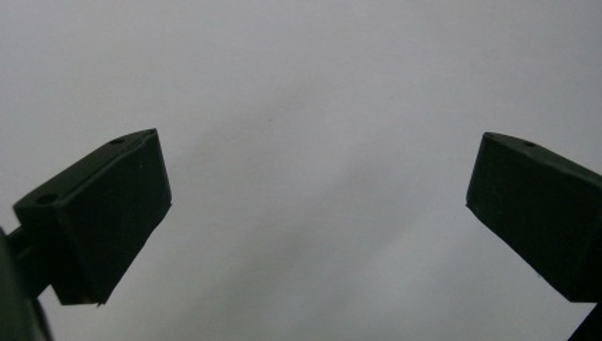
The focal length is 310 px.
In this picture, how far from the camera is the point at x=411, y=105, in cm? 19.6
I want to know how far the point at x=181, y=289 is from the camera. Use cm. 14.6
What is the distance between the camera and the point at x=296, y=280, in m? 0.149
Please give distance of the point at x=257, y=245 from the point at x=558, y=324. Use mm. 145
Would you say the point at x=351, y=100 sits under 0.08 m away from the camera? No.
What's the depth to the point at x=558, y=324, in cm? 14.1
